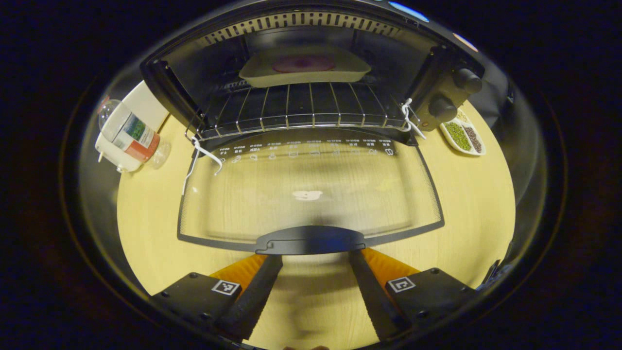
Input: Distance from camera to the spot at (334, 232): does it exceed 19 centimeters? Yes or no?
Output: no
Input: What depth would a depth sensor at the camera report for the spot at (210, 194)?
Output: about 16.1 centimeters
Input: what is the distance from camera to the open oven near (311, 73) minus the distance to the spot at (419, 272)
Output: about 8.0 centimeters
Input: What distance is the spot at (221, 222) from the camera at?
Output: about 14.8 centimeters
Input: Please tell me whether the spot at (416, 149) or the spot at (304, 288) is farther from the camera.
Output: the spot at (416, 149)
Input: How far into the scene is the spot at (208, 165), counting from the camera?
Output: about 17.5 centimeters
